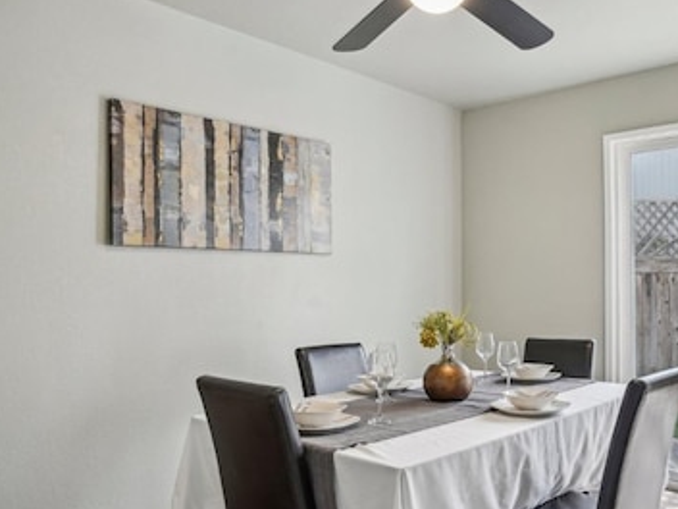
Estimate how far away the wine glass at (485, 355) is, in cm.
273.2
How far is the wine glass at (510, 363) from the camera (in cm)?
274.0
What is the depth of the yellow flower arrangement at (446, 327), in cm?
246.3
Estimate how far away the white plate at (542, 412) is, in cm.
226.8
